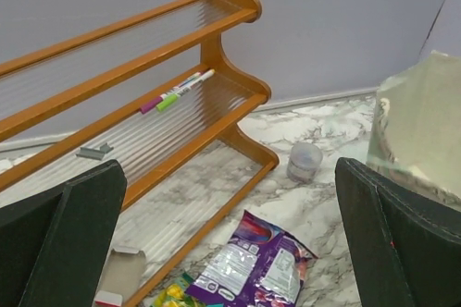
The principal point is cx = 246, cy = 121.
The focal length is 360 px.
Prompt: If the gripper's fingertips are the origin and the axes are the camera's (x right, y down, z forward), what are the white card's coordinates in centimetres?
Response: [-16.9, 19.4, 34.7]

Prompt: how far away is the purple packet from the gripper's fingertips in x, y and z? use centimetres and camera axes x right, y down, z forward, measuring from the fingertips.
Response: [2.2, 19.2, 34.6]

